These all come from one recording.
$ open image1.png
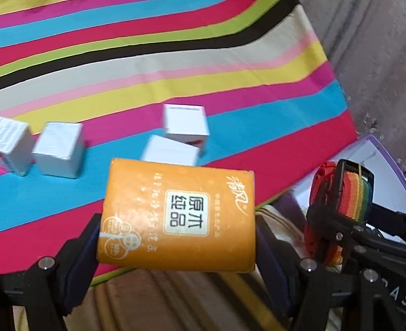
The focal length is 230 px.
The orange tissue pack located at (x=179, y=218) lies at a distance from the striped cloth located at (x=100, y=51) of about 0.358 m.
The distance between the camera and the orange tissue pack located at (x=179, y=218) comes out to 0.099 m.
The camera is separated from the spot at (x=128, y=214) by 0.095 m.
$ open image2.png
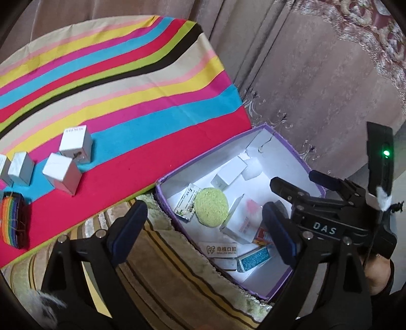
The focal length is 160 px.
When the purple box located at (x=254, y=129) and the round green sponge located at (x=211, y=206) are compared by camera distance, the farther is the purple box.
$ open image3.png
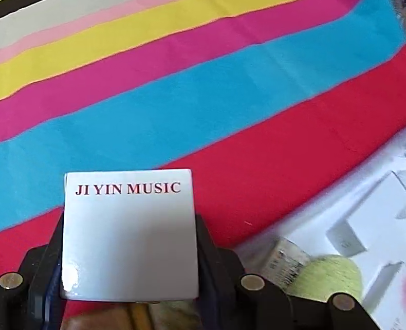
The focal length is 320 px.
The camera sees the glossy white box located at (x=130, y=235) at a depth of 0.088 m.
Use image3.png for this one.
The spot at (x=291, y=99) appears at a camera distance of 0.222 m.
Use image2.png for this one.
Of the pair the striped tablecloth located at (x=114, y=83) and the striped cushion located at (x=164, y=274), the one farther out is the striped tablecloth.
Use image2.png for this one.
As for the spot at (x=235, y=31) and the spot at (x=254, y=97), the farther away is the spot at (x=254, y=97).
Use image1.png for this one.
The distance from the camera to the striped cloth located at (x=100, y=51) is 0.335 m.
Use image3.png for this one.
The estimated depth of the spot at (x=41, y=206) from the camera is 0.171 m.
